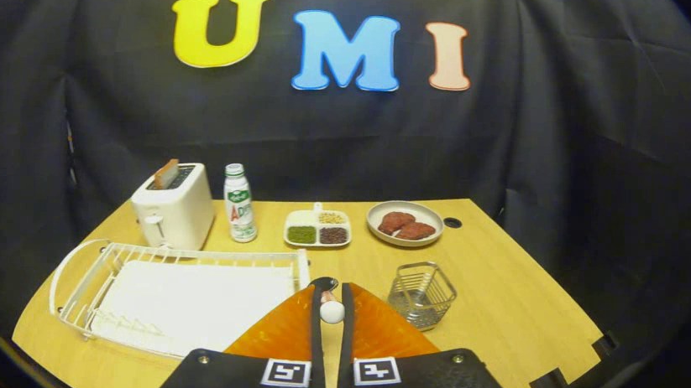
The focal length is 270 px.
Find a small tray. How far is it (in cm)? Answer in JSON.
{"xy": [308, 216], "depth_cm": 68.3}
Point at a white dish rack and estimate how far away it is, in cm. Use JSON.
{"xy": [163, 300], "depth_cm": 36.7}
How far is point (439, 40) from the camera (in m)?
0.834
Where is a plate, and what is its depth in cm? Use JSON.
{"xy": [424, 214], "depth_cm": 70.3}
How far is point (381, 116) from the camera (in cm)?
88.6
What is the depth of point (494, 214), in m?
1.020
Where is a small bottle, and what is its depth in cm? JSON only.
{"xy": [238, 188], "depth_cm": 52.6}
